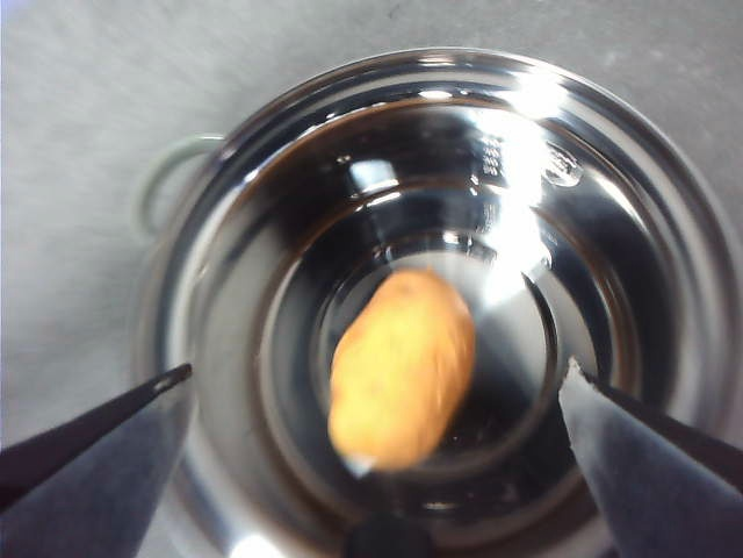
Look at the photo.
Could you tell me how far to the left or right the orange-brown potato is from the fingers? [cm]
0.9 cm right

